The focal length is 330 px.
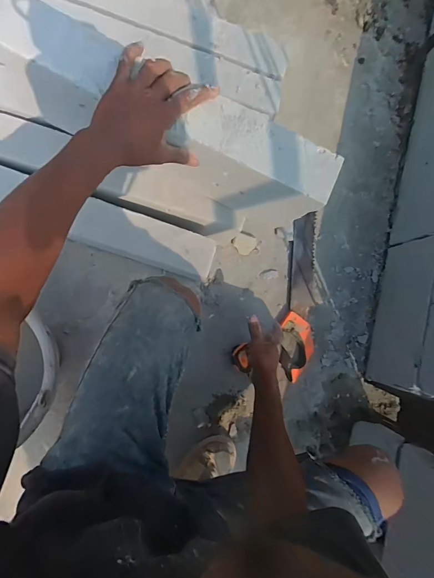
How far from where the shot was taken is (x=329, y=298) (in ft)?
3.009

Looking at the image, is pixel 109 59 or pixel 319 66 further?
pixel 319 66

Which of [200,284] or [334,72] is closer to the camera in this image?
[200,284]

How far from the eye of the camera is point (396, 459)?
2.380 feet

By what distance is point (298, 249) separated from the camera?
88.1cm

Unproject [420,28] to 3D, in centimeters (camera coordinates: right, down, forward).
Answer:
(63.7, -81.8, 104.0)

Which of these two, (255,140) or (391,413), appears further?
(391,413)

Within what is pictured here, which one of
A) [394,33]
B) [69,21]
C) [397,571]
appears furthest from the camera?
[394,33]

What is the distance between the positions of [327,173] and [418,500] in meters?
0.645

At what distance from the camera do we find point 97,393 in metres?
0.463

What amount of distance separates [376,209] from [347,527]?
2.740 ft

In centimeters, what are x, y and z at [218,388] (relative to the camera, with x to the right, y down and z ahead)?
(0.4, 25.6, 85.3)

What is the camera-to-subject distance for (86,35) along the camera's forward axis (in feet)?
1.372

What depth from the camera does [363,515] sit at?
486 mm

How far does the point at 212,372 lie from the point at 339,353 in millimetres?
353

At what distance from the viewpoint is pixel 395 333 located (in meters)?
0.887

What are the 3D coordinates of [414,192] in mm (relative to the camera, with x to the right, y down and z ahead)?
(530, -259, 892)

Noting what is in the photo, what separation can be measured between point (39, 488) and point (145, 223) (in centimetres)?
45.4

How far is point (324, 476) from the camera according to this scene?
51.9cm

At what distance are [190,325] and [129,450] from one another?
0.206m

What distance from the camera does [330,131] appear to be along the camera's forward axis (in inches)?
37.44

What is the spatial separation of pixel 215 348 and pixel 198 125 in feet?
1.856

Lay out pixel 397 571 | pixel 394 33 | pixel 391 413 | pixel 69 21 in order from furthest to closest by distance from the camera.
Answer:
pixel 394 33 > pixel 391 413 > pixel 397 571 > pixel 69 21
